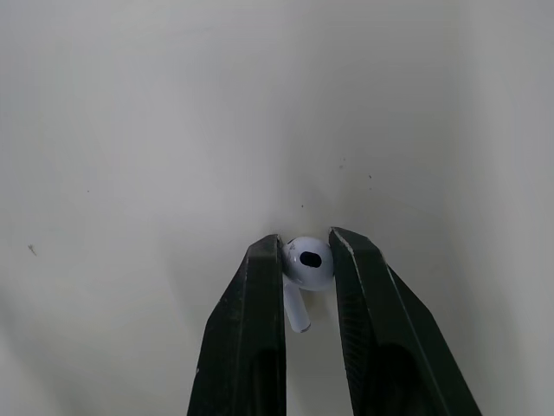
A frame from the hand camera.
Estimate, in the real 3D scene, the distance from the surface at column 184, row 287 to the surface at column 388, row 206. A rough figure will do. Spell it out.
Seven centimetres.
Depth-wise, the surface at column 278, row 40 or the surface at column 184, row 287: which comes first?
The surface at column 278, row 40.
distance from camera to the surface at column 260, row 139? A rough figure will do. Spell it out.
Ten centimetres.
